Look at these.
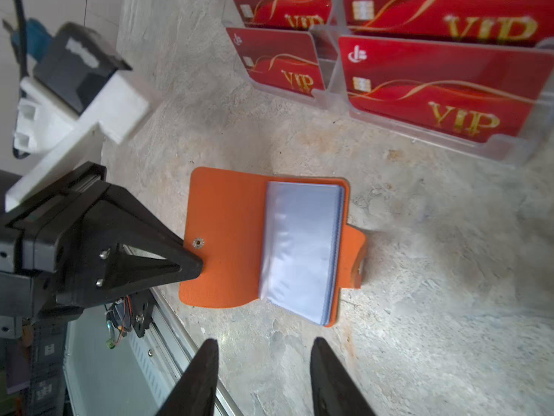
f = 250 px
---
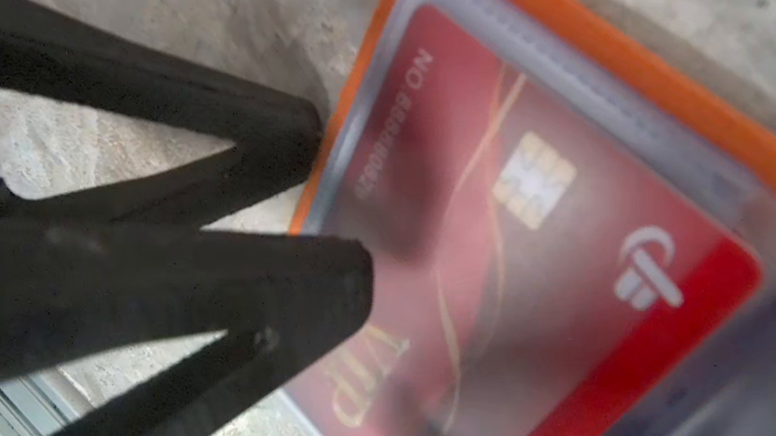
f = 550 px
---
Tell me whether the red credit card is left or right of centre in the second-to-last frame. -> Right
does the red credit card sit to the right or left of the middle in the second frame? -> Right
